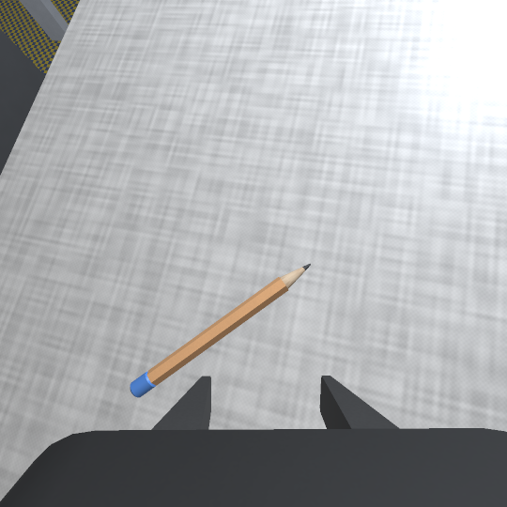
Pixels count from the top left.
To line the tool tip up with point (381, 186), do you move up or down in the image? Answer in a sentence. The answer is up.
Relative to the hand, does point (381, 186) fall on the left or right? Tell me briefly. Right for point (381, 186).
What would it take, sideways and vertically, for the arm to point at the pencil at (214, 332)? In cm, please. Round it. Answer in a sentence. Go 2 centimeters left and 0 centimeters up.
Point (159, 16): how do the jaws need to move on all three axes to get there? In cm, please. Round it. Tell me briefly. Roughly 7 centimeters left, 22 centimeters up and 16 centimeters forward.
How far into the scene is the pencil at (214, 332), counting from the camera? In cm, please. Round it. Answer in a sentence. I'd estimate 16 centimeters.
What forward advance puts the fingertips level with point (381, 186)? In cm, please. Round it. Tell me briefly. 7 centimeters forward.
